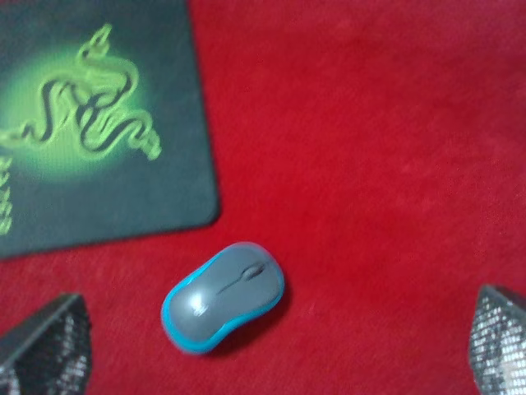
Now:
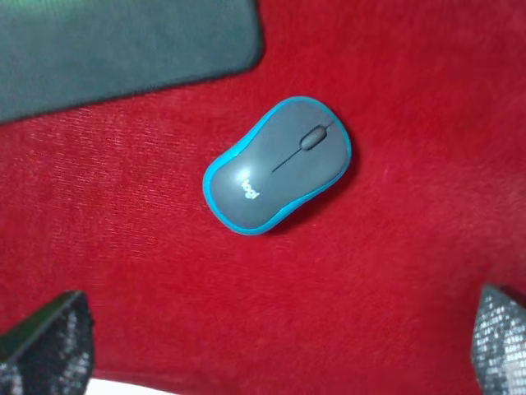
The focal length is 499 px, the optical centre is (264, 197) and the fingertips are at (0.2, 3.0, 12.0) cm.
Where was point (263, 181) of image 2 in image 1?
[210, 301]
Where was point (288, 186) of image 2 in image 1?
[230, 306]
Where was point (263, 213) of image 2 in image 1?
[209, 329]
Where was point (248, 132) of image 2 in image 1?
[201, 266]
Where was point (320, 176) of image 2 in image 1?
[257, 299]
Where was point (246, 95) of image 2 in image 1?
[205, 243]
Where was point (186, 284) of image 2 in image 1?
out of view
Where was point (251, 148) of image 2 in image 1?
[203, 277]
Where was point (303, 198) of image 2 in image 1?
[244, 318]
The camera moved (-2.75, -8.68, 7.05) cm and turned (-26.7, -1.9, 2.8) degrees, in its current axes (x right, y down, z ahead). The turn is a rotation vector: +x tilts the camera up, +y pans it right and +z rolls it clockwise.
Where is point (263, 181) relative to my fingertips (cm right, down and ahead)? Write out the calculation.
In image 1: (210, 301)
Lens distortion: small
With the camera's turn undone = (210, 301) rotated by (26.7, 1.9, -2.8) degrees = (226, 66)
Parallax in y = 66 − 181 = -115 px
Pixels from centre = 66 − 197 = -131 px
Depth = (focal length × move down − pixels from centre × move ahead) / parallax = (499 × (-8.68) − (-131) × 7.05) / (-115) = (-4331.32 − (-923.55)) / (-115) = -3407.77 / (-115) = 29.6 cm
Right of the camera = (x − centre x) × depth / focal length = (263 − 264) × 29.6 / 499 = -0.1 cm
Down from the camera = (y − centre y) × depth / focal length = (181 − 197) × 29.6 / 499 = -0.9 cm
From the fingertips = (right, down, depth) − fingertips = (-0.1, -0.9, 29.6) − (0.2, 3.0, 12.0) = (-0.3, -3.9, 17.6) cm
Would closing now pinch that exact spot? no
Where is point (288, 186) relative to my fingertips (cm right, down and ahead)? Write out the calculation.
In image 1: (230, 306)
Lens distortion: small
With the camera's turn undone = (230, 306) rotated by (26.7, 1.9, -2.8) degrees = (246, 70)
Parallax in y = 70 − 186 = -116 px
Pixels from centre = 70 − 197 = -127 px
Depth = (focal length × move down − pixels from centre × move ahead) / parallax = (499 × (-8.68) − (-127) × 7.05) / (-116) = (-4331.32 − (-895.35)) / (-116) = -3435.97 / (-116) = 29.6 cm
Right of the camera = (x − centre x) × depth / focal length = (288 − 264) × 29.6 / 499 = 1.4 cm
Down from the camera = (y − centre y) × depth / focal length = (186 − 197) × 29.6 / 499 = -0.7 cm
From the fingertips = (right, down, depth) − fingertips = (1.4, -0.7, 29.6) − (0.2, 3.0, 12.0) = (1.2, -3.7, 17.6) cm
Would closing now pinch that exact spot? no
